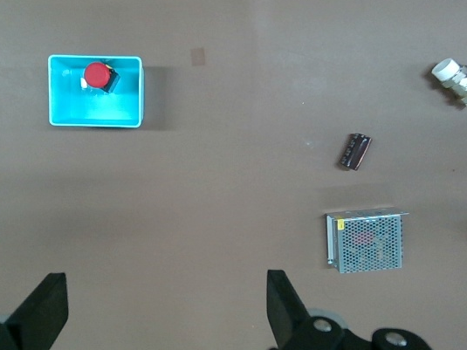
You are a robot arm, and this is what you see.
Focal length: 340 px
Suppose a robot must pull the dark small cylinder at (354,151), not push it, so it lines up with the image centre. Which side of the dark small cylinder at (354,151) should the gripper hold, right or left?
left
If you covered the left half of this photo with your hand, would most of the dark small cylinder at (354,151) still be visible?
yes
